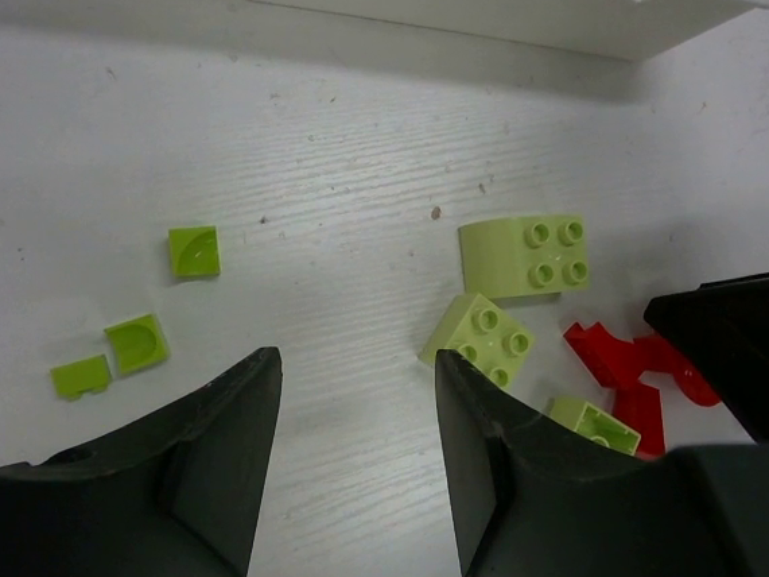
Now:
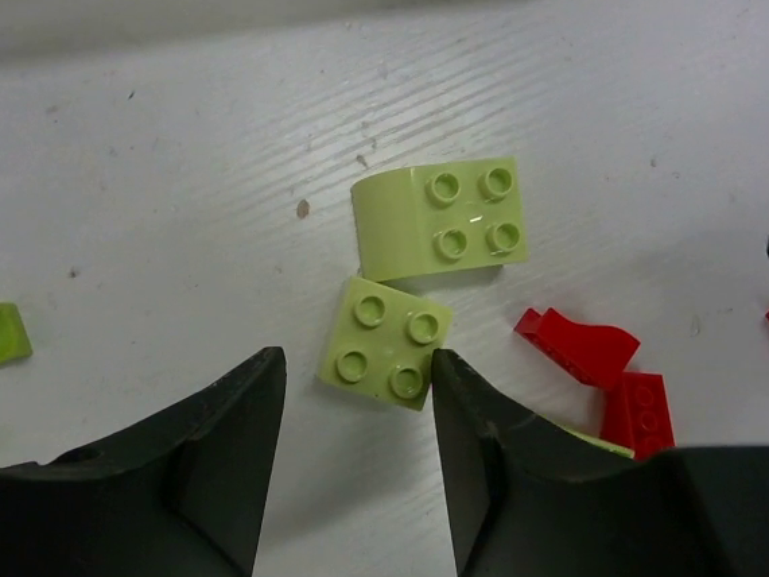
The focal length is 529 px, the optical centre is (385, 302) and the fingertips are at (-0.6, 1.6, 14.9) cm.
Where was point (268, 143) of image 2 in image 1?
[421, 159]
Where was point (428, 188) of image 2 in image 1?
[528, 232]
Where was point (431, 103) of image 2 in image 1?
[535, 159]
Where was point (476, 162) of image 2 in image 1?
[560, 216]
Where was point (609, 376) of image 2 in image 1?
[628, 380]
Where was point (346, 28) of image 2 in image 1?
[487, 92]
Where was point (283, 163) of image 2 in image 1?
[428, 176]
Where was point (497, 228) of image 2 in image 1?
[572, 265]
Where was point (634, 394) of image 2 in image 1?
[641, 399]
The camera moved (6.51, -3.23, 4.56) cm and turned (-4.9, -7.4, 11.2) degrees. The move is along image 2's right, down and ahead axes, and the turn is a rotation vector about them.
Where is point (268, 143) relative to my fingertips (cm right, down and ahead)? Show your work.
Same point in image 1: (421, 159)
Lens distortion: small
With the camera's turn undone = (421, 159) rotated by (4.9, 7.4, -11.2) degrees = (458, 96)
Disparity in x = 458 − 268 = 190 px
Pixels from centre = 458 − 385 = 73 px
Depth = (focal length × move right − pixels from centre × move ahead) / disparity = (529 × 6.51 − 73 × 4.56) / 190 = (3443.79 − 332.88) / 190 = 3110.91 / 190 = 16.4 cm
Right of the camera = (x − centre x) × depth / focal length = (268 − 385) × 16.4 / 529 = -3.6 cm
Down from the camera = (y − centre y) × depth / focal length = (143 − 302) × 16.4 / 529 = -4.9 cm
Offset = (right, down, depth) − fingertips = (-3.6, -4.9, 16.4) − (-0.6, 1.6, 14.9) = (-3.0, -6.5, 1.5) cm
Would closing now pinch that exact spot? no
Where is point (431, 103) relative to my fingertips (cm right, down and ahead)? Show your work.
Same point in image 1: (535, 159)
Lens distortion: small
With the camera's turn undone = (535, 159) rotated by (4.9, 7.4, -11.2) degrees = (579, 66)
Disparity in x = 579 − 431 = 148 px
Pixels from centre = 579 − 385 = 194 px
Depth = (focal length × move right − pixels from centre × move ahead) / disparity = (529 × 6.51 − 194 × 4.56) / 148 = (3443.79 − 884.64) / 148 = 2559.15 / 148 = 17.3 cm
Right of the camera = (x − centre x) × depth / focal length = (431 − 385) × 17.3 / 529 = 1.5 cm
Down from the camera = (y − centre y) × depth / focal length = (103 − 302) × 17.3 / 529 = -6.5 cm
Offset = (right, down, depth) − fingertips = (1.5, -6.5, 17.3) − (-0.6, 1.6, 14.9) = (2.1, -8.1, 2.4) cm
Would closing now pinch that exact spot? no
